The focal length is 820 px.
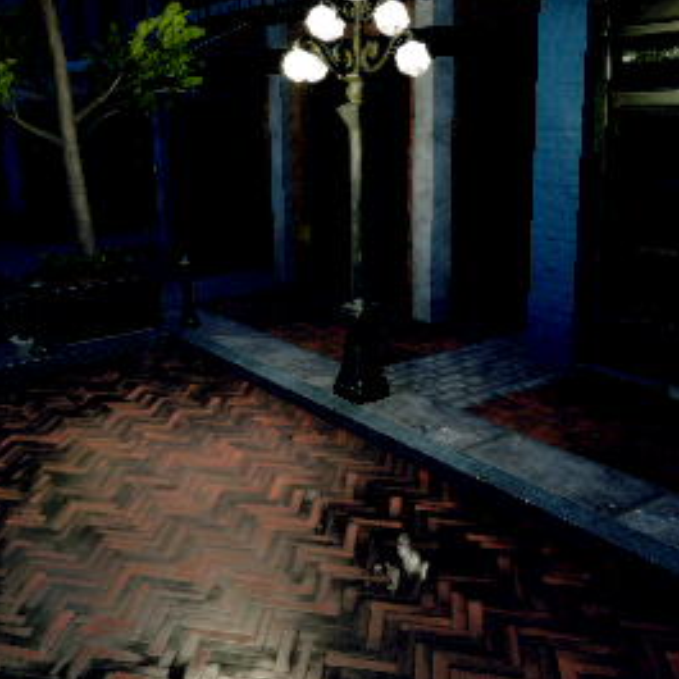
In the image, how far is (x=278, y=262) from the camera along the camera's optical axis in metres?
12.5

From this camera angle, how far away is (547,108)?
26.4 feet

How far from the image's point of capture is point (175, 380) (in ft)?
28.0

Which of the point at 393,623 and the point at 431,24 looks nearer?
the point at 393,623

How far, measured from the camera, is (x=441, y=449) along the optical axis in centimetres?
663

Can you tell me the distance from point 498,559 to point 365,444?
1.86 m

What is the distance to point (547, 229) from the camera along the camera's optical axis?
8.32m

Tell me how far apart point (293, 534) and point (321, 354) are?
11.7 ft

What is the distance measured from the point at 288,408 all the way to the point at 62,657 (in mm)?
3794

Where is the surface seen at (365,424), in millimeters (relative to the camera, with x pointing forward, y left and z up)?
(7092, -159, -691)

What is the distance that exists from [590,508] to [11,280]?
1013cm

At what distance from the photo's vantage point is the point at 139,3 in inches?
683

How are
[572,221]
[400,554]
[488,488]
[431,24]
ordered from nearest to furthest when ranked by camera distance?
1. [400,554]
2. [488,488]
3. [572,221]
4. [431,24]

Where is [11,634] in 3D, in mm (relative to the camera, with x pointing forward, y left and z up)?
(4460, 1850, -1651)

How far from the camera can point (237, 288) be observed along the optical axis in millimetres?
12035

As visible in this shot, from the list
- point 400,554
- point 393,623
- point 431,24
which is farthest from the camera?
point 431,24

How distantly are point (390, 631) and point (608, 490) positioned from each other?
83.6 inches

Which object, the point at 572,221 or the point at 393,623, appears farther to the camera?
the point at 572,221

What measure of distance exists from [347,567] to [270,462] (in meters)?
1.59

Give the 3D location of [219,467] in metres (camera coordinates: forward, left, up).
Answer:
(6.57, 1.00, -1.01)

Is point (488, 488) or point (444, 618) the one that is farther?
point (488, 488)

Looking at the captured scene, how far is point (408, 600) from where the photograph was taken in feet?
16.3

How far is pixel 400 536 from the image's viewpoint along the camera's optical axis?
5660 mm
